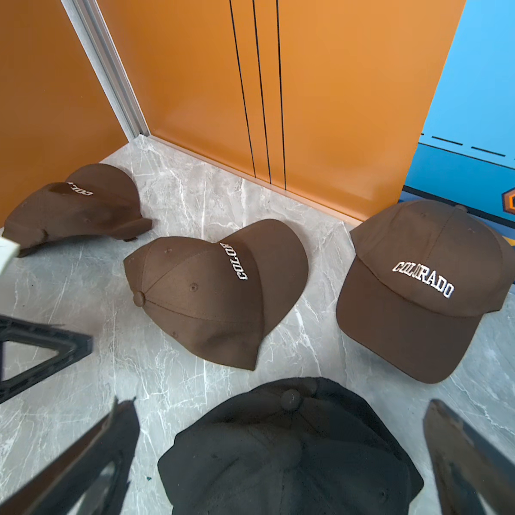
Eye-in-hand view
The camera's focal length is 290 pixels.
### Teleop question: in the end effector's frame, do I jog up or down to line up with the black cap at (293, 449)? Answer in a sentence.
For pointing at the black cap at (293, 449), the required vertical shift in the gripper frame is down.

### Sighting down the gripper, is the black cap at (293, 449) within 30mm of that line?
No.

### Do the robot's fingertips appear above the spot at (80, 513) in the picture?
Yes.

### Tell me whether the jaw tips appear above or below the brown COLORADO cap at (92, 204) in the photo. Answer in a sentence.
The jaw tips appear below the brown COLORADO cap at (92, 204) in the photo.

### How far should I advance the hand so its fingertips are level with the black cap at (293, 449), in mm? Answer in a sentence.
Counting only the direction the gripper points, the black cap at (293, 449) is ahead of the jaw tips by 35mm.

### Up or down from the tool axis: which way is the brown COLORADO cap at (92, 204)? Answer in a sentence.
In the gripper's own frame, the vertical direction toward the brown COLORADO cap at (92, 204) is down.

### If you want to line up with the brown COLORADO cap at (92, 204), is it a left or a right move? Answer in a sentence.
To center on the brown COLORADO cap at (92, 204), the arm must translate left.

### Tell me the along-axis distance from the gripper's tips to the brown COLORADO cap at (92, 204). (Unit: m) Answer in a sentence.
In the gripper's forward direction, the gap from the tips to the brown COLORADO cap at (92, 204) measures 0.340m.

